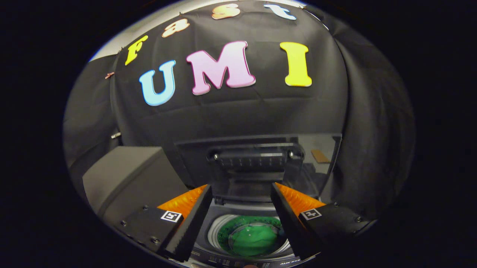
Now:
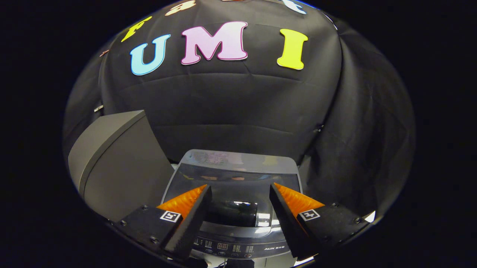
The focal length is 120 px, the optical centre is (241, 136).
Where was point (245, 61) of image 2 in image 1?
[254, 86]
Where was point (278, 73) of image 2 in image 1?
[289, 94]
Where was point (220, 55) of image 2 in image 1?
[228, 82]
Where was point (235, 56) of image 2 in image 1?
[243, 81]
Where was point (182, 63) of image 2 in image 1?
[193, 93]
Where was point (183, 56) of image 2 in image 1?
[193, 85]
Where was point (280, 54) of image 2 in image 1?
[287, 72]
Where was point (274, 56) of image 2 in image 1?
[281, 75]
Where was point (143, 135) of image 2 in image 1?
[164, 171]
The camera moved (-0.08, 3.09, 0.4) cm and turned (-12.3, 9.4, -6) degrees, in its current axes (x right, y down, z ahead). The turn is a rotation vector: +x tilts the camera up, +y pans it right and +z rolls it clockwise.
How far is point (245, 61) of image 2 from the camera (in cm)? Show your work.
In image 1: (254, 86)
Lens distortion: too large to triangulate
Depth ~ 51.7 cm
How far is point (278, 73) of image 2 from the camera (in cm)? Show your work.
In image 1: (289, 94)
Lens distortion: too large to triangulate
Depth ~ 55.9 cm
